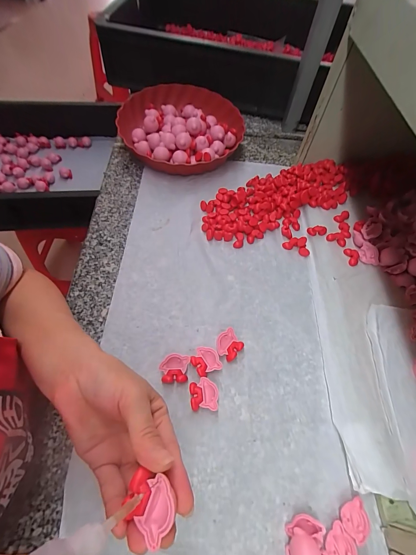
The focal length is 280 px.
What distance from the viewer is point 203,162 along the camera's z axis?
0.495 metres

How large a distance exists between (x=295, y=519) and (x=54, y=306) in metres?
0.335

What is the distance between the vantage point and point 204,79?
2.161 feet

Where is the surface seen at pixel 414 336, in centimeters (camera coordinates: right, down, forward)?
(28.1, 8.1, 37.8)

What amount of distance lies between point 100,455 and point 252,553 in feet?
0.648

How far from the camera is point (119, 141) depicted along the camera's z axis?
0.572 m

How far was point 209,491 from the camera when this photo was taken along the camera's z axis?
29.5 cm

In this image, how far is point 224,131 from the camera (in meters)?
0.543

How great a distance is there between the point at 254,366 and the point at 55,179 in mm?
818

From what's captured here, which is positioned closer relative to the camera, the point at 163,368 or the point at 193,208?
the point at 163,368

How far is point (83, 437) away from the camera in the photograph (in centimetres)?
20.8

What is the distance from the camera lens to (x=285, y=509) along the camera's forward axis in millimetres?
291

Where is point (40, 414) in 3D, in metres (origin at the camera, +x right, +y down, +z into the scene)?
(-0.191, 0.157, 0.316)

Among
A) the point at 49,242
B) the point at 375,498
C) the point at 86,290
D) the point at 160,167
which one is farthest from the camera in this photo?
the point at 49,242

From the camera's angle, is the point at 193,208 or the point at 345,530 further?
the point at 193,208

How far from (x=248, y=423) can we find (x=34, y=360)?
0.790 ft

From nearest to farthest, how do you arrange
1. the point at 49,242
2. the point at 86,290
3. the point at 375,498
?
the point at 375,498, the point at 86,290, the point at 49,242

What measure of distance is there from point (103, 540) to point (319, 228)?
0.457 metres

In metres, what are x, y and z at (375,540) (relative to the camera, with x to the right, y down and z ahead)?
(0.173, 0.271, 0.285)

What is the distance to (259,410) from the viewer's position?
1.107 ft

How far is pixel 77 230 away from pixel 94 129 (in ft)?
1.249

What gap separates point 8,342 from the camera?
239 millimetres

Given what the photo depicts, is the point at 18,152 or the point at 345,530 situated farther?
the point at 18,152
